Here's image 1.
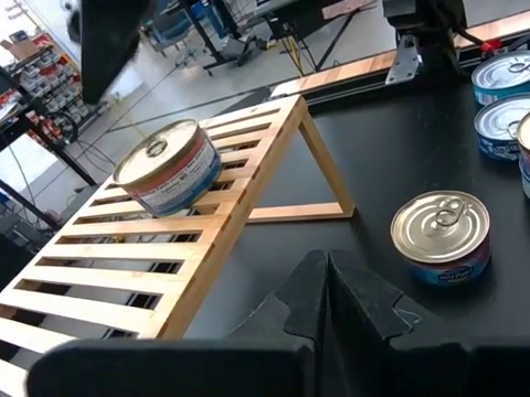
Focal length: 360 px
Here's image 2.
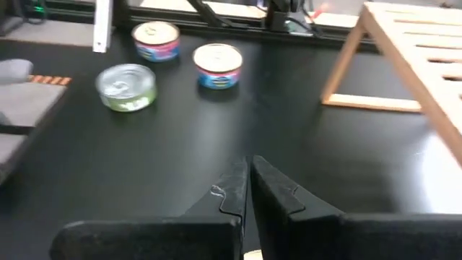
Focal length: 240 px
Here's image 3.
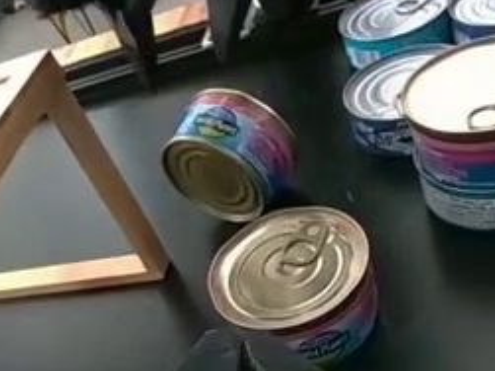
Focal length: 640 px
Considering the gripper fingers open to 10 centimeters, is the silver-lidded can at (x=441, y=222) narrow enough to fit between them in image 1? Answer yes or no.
yes
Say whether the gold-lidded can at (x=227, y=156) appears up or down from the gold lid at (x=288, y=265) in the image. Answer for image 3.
up
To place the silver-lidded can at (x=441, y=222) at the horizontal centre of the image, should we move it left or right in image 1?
left
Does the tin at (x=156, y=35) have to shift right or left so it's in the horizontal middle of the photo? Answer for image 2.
right
